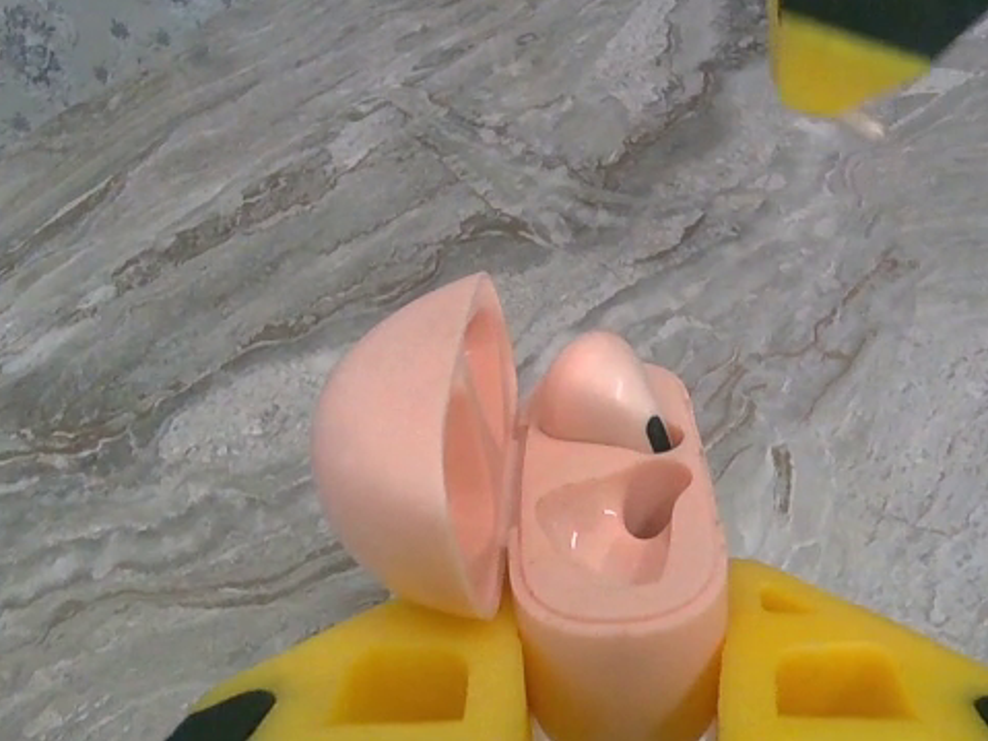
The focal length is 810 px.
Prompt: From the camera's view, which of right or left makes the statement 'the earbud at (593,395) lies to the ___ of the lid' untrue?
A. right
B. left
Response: B

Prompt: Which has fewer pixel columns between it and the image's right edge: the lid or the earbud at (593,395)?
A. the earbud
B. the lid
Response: A

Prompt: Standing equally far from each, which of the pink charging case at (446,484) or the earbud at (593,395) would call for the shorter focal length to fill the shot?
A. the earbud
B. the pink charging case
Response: B

